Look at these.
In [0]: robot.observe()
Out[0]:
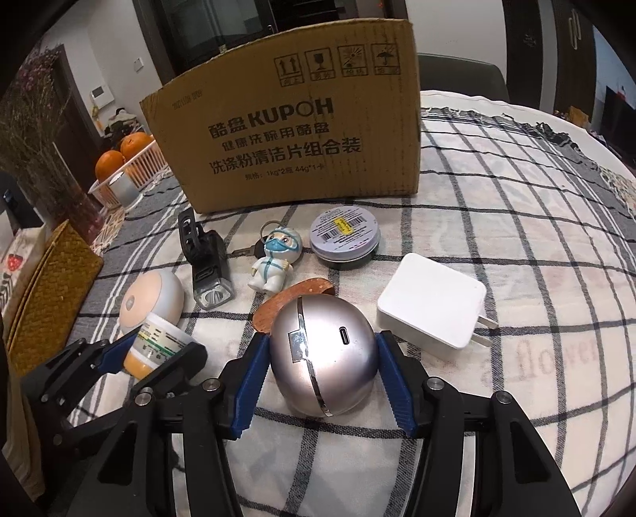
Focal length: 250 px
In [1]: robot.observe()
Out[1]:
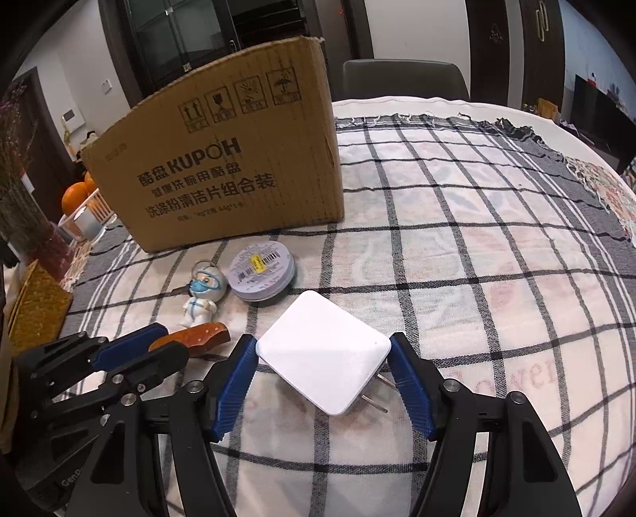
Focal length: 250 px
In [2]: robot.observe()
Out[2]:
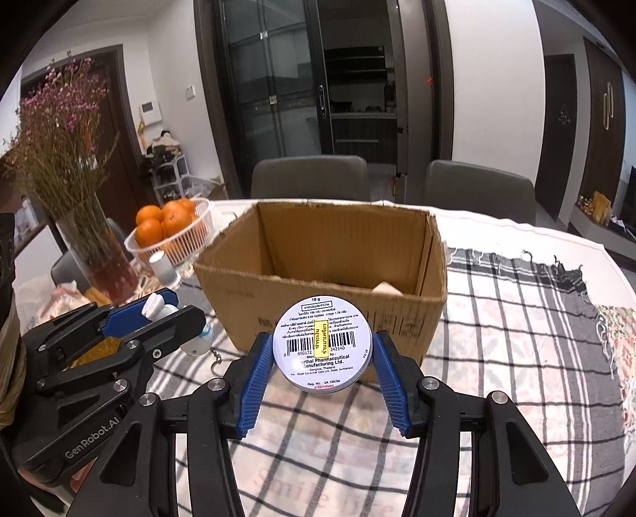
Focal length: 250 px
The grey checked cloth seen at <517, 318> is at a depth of 0.292 meters.
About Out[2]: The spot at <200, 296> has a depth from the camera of 0.407 meters.
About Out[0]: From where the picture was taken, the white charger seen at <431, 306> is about 0.116 meters away.
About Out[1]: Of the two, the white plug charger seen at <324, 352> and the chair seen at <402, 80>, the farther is the chair.
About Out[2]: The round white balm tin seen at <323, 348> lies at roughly 0.111 meters from the camera.
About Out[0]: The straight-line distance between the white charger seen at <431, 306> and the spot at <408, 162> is 0.116 meters.
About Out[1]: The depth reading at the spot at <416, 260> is 0.170 meters.
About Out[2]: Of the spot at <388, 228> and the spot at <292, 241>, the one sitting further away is the spot at <292, 241>.
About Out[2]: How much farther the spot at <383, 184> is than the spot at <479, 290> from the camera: 2.200 meters.
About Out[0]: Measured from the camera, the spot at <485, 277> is 0.141 meters away.
